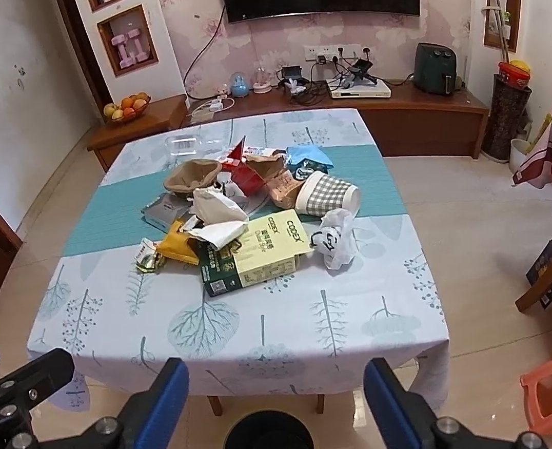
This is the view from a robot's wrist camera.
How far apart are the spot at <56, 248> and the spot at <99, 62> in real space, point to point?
1.15m
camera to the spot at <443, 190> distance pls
1.48m
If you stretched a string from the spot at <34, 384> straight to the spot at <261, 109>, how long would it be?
1.61m
